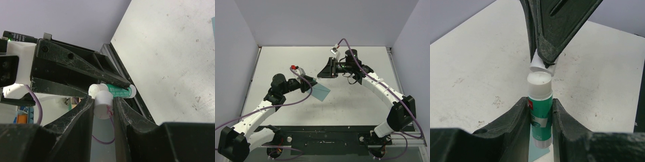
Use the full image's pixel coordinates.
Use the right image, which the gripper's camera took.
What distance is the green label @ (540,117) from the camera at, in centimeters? Estimated at 12.5 cm.
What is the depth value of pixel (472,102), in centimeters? The depth is 44.1 cm.
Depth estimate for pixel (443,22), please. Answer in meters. Looks like 0.604 m.
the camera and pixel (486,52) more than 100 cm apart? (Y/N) N
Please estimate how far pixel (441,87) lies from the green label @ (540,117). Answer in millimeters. Around 443 mm.
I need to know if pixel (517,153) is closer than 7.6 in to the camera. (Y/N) Y
